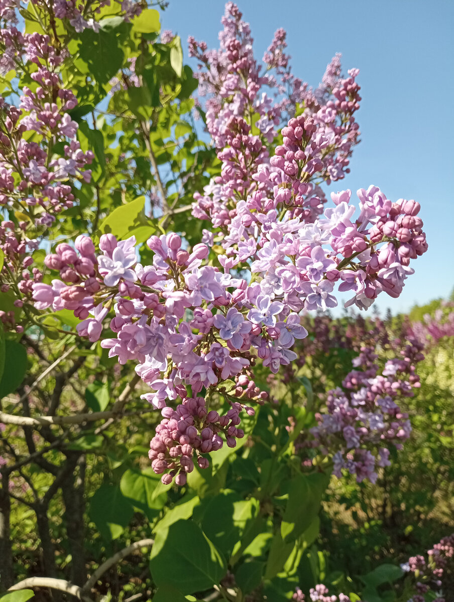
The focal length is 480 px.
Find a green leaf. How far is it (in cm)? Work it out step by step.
Location: (186, 559)
Opposite edges: (155, 539), (220, 580)
Size in the image = sqrt((220 - 155)^2 + (580 - 539)^2) = 77 px
Physical size ≈ 5.3 cm
Depth = focal length * physical size / size in the image = 480 * 5.3 / 77 = 33.0 cm
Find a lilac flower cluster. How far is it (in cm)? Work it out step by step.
Location: (175, 334)
Opposite edges: (77, 243), (252, 409)
Size in the image = sqrt((252 - 77)^2 + (409 - 243)^2) = 241 px
Physical size ≈ 12.0 cm
Depth = focal length * physical size / size in the image = 480 * 12.0 / 241 = 23.9 cm
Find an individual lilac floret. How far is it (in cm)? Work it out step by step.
Location: (117, 267)
Opposite edges: (101, 274), (136, 259)
Size in the image = sqrt((136 - 101)^2 + (274 - 259)^2) = 38 px
Physical size ≈ 1.7 cm
Depth = focal length * physical size / size in the image = 480 * 1.7 / 38 = 21.5 cm
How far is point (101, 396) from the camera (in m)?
0.49
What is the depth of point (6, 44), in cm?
42.4
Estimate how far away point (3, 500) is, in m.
0.47
